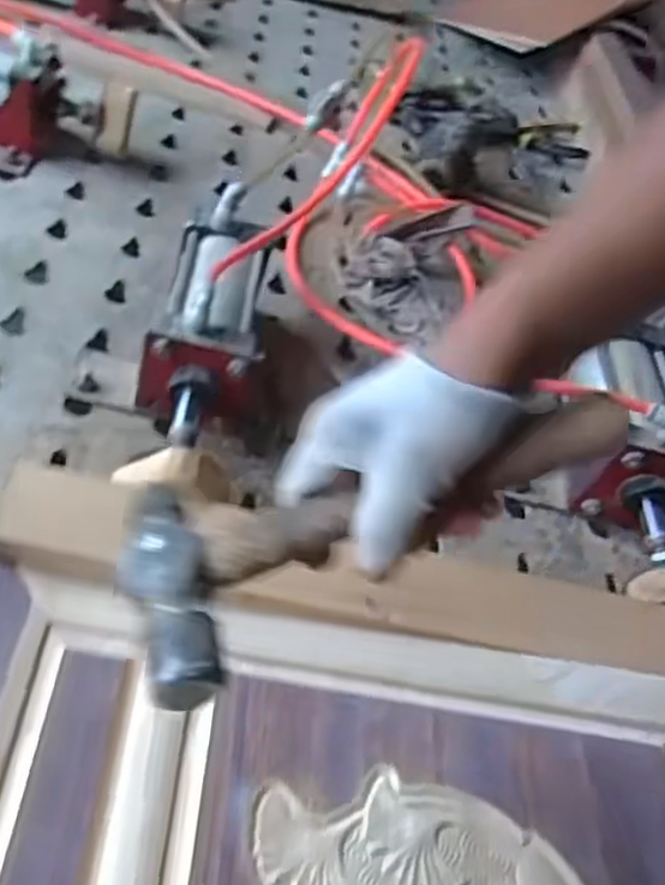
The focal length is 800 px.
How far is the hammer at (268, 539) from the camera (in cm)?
38.6
